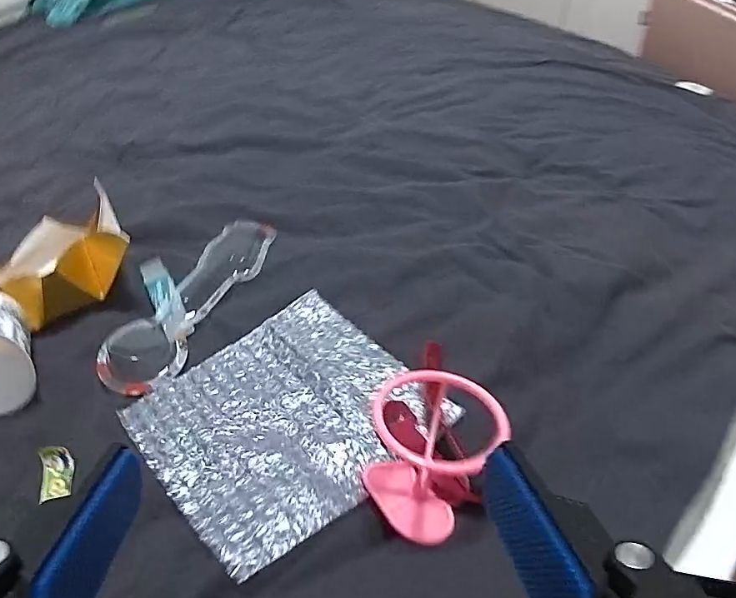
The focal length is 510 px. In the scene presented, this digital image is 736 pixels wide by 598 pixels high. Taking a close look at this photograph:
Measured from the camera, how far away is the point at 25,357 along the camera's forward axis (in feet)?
0.826

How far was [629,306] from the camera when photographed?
343 millimetres

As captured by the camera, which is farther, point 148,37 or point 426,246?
point 148,37

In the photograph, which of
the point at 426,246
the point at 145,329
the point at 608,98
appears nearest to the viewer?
the point at 145,329

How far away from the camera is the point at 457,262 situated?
1.213 feet

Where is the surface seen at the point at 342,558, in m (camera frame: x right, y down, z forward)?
(-0.009, 0.116, 0.210)

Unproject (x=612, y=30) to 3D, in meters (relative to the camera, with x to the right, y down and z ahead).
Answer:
(0.869, -0.927, 1.462)

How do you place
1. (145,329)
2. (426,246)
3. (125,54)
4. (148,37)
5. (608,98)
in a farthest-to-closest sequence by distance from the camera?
(148,37)
(125,54)
(608,98)
(426,246)
(145,329)

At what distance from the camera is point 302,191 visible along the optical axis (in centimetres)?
43.6

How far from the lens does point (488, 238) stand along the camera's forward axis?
396 mm

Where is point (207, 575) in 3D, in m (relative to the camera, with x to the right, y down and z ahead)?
(-0.071, 0.126, 0.201)

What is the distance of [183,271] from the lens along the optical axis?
35.5 centimetres

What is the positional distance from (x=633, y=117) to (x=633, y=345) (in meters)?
0.492

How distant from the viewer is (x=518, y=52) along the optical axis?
32.23 inches

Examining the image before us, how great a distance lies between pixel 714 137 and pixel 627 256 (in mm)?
468

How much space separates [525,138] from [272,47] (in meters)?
0.461

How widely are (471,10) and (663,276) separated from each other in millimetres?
963

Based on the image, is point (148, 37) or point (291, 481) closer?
point (291, 481)

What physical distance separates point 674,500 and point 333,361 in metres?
0.208

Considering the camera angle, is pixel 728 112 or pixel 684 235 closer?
pixel 684 235

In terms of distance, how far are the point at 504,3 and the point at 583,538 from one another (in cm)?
206.9

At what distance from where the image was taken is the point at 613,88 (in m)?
0.726

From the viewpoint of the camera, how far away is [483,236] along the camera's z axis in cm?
39.8
